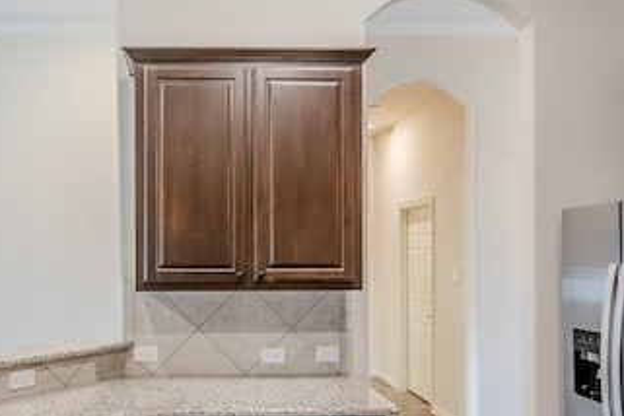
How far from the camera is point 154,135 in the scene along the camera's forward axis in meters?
2.48

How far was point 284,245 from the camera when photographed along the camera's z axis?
8.41ft

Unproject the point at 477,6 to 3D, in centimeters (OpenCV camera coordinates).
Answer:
(110, -139, 442)

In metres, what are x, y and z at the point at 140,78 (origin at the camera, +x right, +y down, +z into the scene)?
(-0.77, -0.58, 2.50)

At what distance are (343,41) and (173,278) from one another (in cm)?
145

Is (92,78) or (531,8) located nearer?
(531,8)

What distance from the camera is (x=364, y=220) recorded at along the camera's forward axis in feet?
9.17

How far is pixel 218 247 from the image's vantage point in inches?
98.5

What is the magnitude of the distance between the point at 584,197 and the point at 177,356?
2.14 m

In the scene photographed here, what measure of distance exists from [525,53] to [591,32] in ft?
0.99

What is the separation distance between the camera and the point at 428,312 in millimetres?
5960

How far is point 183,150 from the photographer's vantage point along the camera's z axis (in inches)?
98.7

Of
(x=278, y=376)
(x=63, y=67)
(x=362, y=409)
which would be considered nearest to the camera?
(x=362, y=409)

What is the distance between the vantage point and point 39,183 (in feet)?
13.5

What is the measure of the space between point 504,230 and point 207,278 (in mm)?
3013

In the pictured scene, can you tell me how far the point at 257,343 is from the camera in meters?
2.83

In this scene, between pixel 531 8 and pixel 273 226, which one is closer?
pixel 273 226

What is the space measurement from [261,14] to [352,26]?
0.46 metres

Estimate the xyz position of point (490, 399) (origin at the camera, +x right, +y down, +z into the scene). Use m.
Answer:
(1.36, 1.51, 4.70)

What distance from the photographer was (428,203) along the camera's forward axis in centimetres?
579

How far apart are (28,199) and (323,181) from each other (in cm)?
267

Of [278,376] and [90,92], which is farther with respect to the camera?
[90,92]

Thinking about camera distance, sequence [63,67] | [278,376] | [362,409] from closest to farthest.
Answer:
[362,409]
[278,376]
[63,67]
